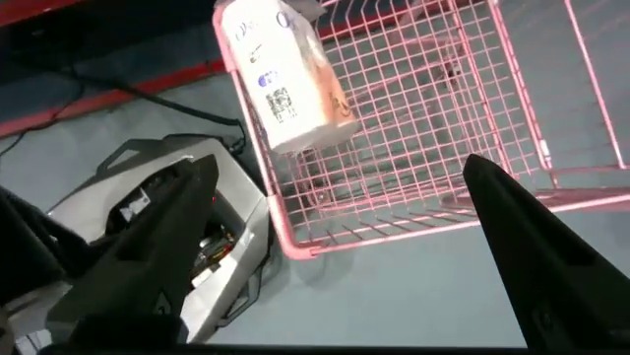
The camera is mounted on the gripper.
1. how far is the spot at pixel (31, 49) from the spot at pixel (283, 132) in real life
A straight line from the spot at pixel (283, 132) to the spot at pixel (31, 49) would be 116.5 cm long.
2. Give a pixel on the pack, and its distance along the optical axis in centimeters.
(285, 80), 32.8 cm
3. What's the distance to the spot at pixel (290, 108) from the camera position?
From the viewpoint of this photo, the spot at pixel (290, 108) is 32.9 cm away.
